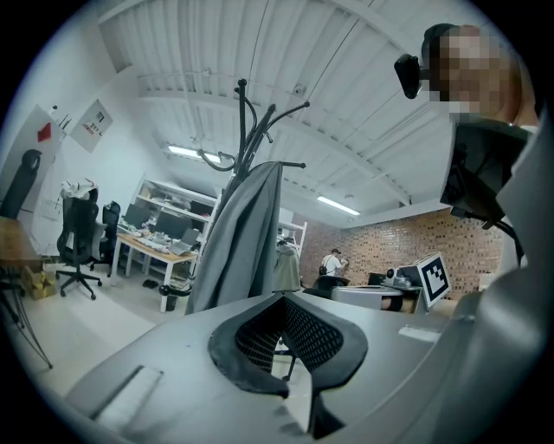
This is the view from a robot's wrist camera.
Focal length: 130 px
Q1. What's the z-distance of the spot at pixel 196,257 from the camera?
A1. 2.04 meters.

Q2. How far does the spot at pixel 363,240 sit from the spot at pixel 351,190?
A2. 1.38 meters.

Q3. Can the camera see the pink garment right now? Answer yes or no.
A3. No.

